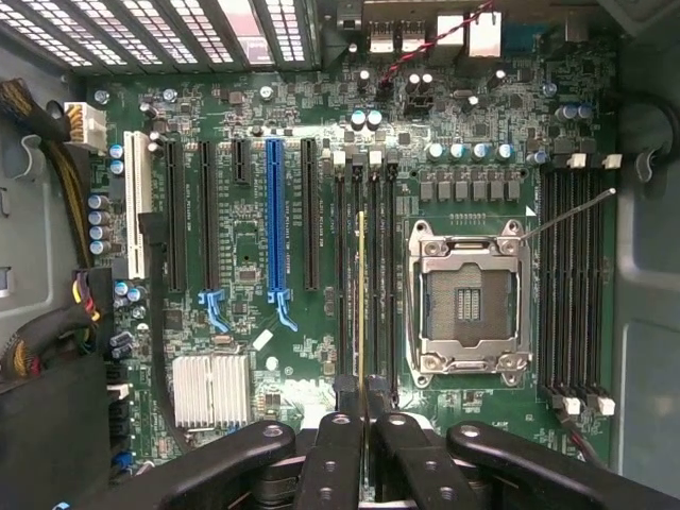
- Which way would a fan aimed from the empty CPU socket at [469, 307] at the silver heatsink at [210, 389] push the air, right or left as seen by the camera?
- Left
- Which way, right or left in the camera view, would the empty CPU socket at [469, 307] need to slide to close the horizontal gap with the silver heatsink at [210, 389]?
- Left
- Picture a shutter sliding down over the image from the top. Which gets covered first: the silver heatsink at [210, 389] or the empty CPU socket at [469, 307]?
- The empty CPU socket
